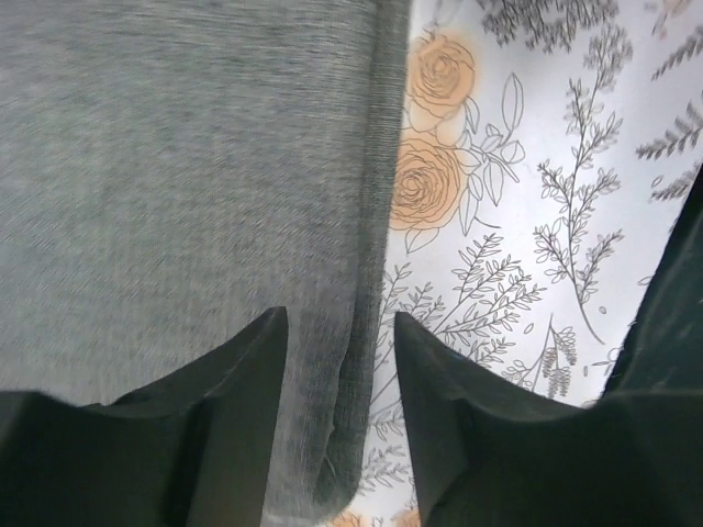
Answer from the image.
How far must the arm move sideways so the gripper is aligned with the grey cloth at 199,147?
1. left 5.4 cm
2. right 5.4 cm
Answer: 1
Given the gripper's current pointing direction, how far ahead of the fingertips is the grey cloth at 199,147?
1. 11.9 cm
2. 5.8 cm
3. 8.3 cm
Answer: 2
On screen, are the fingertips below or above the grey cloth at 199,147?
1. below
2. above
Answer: 1
